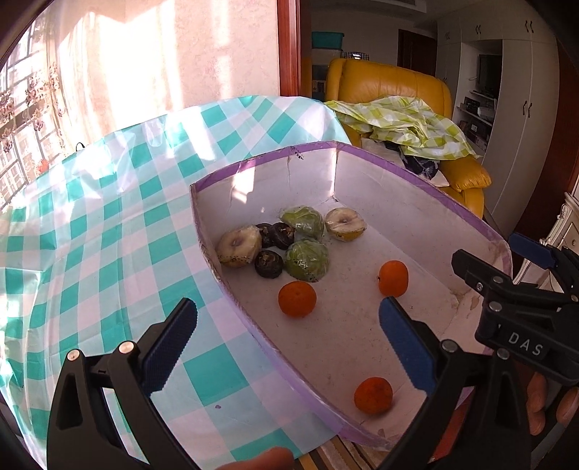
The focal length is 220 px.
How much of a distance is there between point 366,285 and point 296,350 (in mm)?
122

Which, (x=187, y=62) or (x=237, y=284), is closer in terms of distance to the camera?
(x=237, y=284)

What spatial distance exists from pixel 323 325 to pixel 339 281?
0.07 m

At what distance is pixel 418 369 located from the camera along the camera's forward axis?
0.201 feet

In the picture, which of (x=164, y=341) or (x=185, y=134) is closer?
(x=164, y=341)

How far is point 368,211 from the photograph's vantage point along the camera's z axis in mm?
343

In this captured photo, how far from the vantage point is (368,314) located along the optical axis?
0.24 m

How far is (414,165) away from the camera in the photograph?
83.2 centimetres

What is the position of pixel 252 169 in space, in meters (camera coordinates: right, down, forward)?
(-0.048, -0.092, 0.288)

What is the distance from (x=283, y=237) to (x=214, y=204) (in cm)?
10.0

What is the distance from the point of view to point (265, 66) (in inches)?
23.58

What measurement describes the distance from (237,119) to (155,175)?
25.4cm

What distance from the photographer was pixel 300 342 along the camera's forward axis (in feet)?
0.72

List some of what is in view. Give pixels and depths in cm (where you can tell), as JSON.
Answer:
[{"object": "curtained window", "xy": [29, 109]}, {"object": "teal checked tablecloth", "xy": [109, 224], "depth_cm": 37.6}]

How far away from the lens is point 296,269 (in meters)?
0.27

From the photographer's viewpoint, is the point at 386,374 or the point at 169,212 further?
the point at 169,212

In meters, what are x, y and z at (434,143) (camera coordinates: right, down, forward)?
(0.699, -0.451, 0.831)

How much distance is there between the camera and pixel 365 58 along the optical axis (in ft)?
8.50
